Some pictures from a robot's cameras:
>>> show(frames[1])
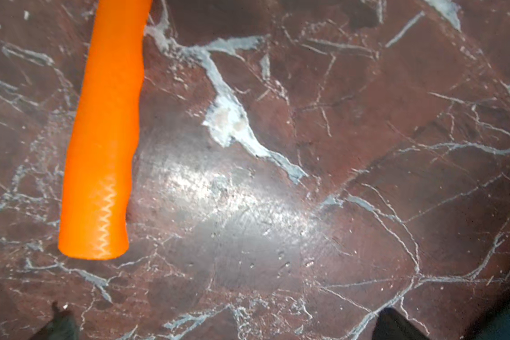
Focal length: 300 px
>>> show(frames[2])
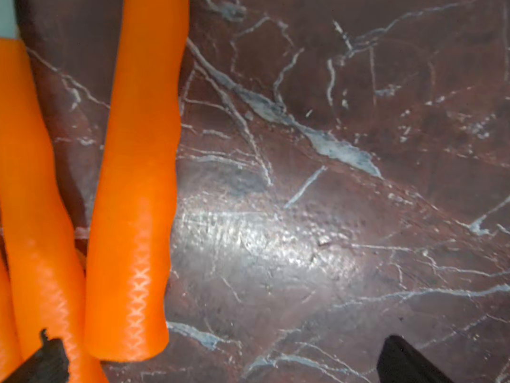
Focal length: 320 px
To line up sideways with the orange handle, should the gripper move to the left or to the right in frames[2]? left
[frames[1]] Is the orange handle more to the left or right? left
